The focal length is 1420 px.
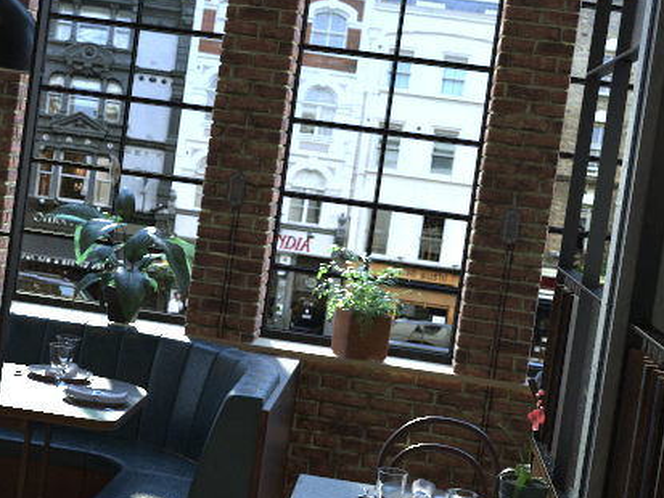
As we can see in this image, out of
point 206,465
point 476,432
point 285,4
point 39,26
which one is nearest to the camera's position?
point 39,26

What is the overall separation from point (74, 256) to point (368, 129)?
4.96ft

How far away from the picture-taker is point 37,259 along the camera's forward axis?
6.68m

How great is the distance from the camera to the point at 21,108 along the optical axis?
6433 millimetres

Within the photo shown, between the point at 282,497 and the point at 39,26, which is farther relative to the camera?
the point at 282,497

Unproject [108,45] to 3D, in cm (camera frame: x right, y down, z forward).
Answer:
(-105, -96, 659)

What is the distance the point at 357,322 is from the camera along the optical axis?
624 centimetres

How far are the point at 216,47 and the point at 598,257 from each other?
2892 mm

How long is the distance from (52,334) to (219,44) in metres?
1.55

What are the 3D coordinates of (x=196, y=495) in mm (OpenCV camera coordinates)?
(-481, 878, 5043)

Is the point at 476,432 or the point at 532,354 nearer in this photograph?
the point at 476,432

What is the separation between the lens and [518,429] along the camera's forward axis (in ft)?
20.6

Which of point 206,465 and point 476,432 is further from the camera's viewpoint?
point 206,465

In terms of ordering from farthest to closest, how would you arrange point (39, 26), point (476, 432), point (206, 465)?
1. point (206, 465)
2. point (476, 432)
3. point (39, 26)

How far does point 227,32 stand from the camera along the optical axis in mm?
6272

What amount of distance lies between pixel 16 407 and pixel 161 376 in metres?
1.16

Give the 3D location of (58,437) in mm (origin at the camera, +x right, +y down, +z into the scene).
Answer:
(-1155, 799, 5950)

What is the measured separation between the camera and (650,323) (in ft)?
10.6

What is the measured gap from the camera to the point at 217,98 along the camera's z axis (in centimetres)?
629

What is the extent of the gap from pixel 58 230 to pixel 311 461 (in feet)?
5.32

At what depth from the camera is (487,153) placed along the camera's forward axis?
6226mm

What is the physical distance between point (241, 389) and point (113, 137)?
195cm

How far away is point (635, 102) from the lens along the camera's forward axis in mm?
3362
